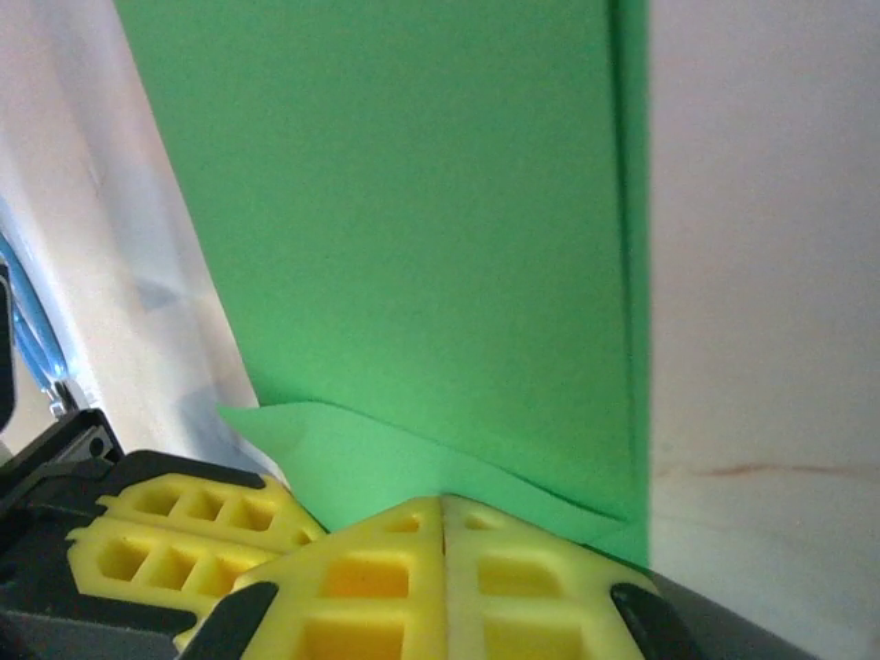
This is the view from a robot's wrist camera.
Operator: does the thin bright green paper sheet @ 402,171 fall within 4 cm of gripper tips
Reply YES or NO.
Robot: NO
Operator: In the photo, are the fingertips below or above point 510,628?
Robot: above
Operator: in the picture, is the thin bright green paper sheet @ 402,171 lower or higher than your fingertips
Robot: higher
